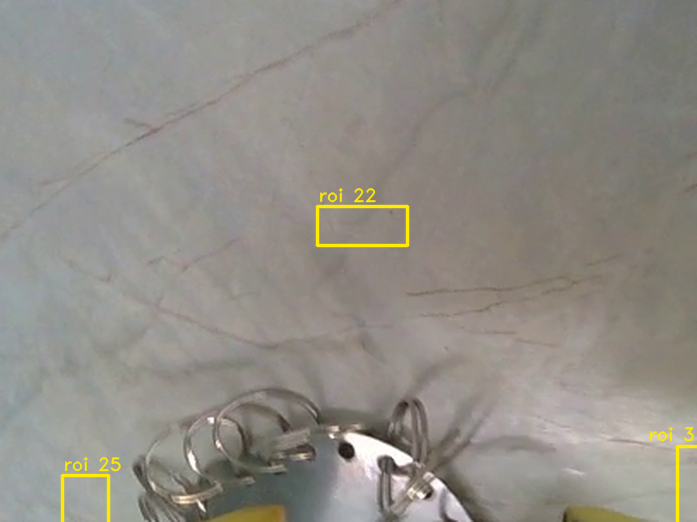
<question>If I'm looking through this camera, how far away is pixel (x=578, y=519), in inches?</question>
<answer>3.2</answer>
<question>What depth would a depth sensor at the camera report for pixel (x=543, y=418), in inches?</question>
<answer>4.7</answer>
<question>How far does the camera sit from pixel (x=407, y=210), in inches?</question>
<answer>4.8</answer>
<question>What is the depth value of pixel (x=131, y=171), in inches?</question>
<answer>5.9</answer>
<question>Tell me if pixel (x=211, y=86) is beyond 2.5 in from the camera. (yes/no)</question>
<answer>yes</answer>
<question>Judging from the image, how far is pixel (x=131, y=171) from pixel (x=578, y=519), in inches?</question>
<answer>4.5</answer>
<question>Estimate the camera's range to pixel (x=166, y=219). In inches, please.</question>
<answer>5.9</answer>
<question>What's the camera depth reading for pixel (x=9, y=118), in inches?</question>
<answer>6.4</answer>
